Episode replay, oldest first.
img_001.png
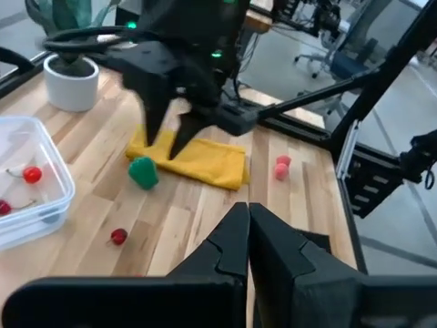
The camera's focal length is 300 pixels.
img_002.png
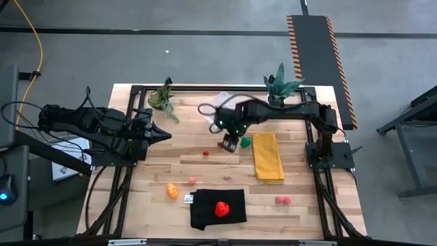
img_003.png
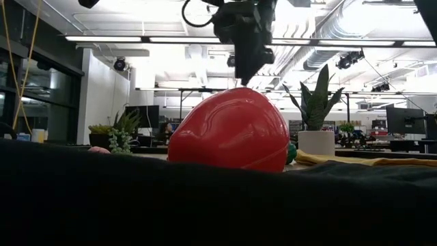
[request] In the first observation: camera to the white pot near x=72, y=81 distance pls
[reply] 21.6 inches
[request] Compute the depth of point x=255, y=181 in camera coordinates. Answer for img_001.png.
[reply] 24.3 inches
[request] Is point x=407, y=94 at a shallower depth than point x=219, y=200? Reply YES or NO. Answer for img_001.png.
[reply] NO
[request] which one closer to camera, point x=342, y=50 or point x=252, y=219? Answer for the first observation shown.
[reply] Point x=252, y=219
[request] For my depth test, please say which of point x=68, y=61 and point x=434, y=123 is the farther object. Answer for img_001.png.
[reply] Point x=434, y=123
